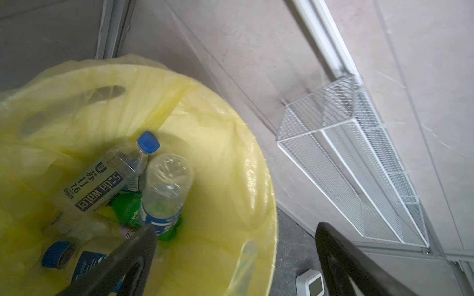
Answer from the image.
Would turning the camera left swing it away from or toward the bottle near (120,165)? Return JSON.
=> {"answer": "toward"}
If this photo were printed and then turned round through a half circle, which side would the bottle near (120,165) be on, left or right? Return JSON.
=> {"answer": "right"}
